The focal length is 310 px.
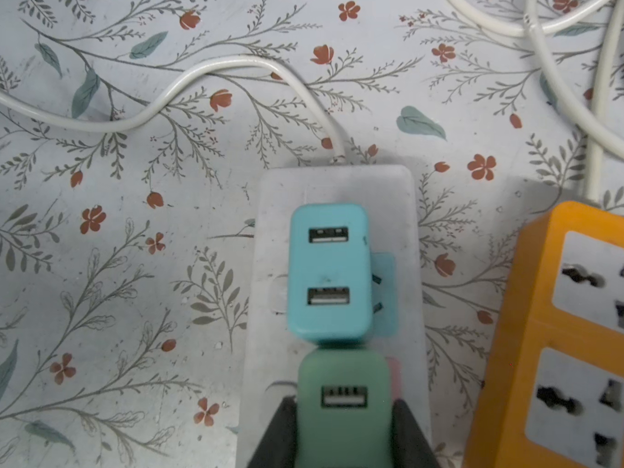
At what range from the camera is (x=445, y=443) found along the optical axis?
13.7cm

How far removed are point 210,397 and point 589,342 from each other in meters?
0.174

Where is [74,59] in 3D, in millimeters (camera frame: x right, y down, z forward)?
(-171, -118, 250)

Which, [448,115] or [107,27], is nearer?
[448,115]

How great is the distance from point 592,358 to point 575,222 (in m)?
0.054

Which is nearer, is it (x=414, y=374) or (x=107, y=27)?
(x=414, y=374)

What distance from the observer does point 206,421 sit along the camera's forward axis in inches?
6.27

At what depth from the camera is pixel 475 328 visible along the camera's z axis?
0.487 ft

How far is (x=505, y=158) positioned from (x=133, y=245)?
224mm

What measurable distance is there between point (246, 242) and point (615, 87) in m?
0.242

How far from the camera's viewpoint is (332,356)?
8.5 centimetres

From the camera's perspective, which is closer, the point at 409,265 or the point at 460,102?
the point at 409,265

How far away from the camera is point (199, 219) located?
0.636ft

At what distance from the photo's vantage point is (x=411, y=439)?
0.237ft

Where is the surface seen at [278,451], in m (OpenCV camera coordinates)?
(-0.008, 0.048, 0.073)

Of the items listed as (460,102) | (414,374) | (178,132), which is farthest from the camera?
(178,132)

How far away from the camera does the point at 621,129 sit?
16.4 centimetres

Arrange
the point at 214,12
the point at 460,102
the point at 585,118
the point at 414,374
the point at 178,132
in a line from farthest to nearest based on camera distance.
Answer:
the point at 214,12 > the point at 178,132 > the point at 460,102 > the point at 585,118 > the point at 414,374

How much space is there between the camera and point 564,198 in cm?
15.9

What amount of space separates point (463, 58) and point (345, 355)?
0.657 ft

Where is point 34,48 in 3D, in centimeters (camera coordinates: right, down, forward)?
(-20.5, -12.9, 26.0)

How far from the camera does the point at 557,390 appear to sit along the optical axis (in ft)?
0.362

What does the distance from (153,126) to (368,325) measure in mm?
200
